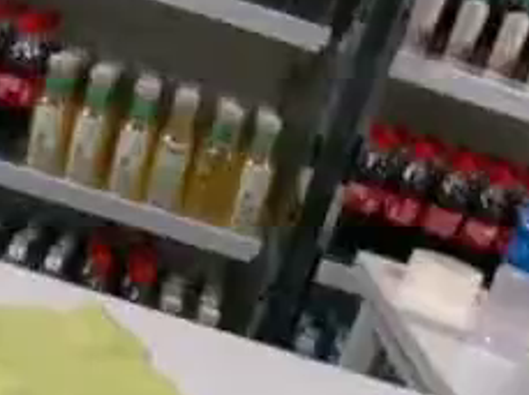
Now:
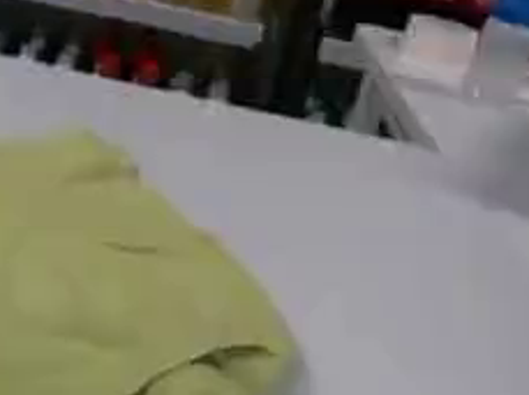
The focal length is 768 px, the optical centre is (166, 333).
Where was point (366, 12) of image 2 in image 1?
[366, 239]
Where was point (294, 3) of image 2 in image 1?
[294, 224]
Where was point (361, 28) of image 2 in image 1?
[363, 256]
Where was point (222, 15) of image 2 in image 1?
[221, 227]
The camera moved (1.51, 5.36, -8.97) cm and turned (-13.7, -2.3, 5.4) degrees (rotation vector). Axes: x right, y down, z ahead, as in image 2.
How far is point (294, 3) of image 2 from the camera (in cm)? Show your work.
Match in image 1: (294, 224)
Lens distortion: small
With the camera's turn undone = (294, 224) rotated by (13.7, 2.3, -5.4) degrees = (315, 10)
Parallax in x = 315 - 294 = 21 px
Pixels from centre = 315 - 166 = 149 px
Depth = (focal length · move right - pixels from centre · move ahead) / parallax = (768 · 1.51 - 149 · (-8.97)) / 21 = (1159.68 - (-1336.53)) / 21 = 2496.21 / 21 = 118.9 cm
